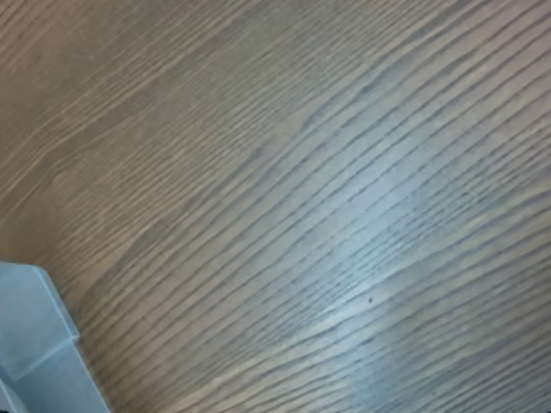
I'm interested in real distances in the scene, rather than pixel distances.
> The spot at pixel (302, 332) from the spot at pixel (37, 93), distance? Use a full sentence.
From the spot at pixel (302, 332) to the spot at pixel (37, 93) it is 28.6cm.
> i need the depth for the spot at pixel (437, 292)
Use a full sentence.
The distance from the camera to the spot at pixel (437, 292) comes out to 34.8cm.
> Camera-to-spot at pixel (472, 208) range? Use a full sentence.
The distance between the lens and the spot at pixel (472, 208) is 34.6cm.
> I'm trying to tell which is farther from the camera, the spot at pixel (152, 181) or the spot at pixel (524, 206). Use a full sentence.
Measured from the camera, the farther of the spot at pixel (152, 181) and the spot at pixel (524, 206) is the spot at pixel (152, 181).
> The spot at pixel (152, 181) to the spot at pixel (524, 206), how far? Use a full sentence.
From the spot at pixel (152, 181) to the spot at pixel (524, 206) it is 25.7cm.
> Kindly provide the distance between the spot at pixel (437, 292) and the spot at pixel (88, 353). Use a full sentence.
Taking depth into account, the spot at pixel (437, 292) and the spot at pixel (88, 353) are 26.4cm apart.
